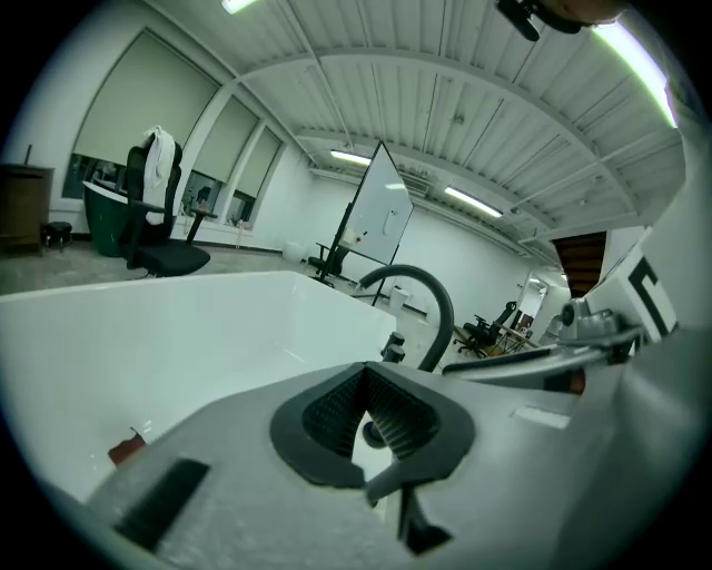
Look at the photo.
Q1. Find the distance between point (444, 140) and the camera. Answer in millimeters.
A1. 1913

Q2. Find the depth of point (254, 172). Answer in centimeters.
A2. 276.4

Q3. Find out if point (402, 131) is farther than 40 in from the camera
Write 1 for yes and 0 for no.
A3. 1

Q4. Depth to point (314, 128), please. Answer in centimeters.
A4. 265.7

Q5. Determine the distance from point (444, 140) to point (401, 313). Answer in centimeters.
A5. 322.1

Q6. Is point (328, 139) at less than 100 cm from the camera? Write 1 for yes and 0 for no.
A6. 0

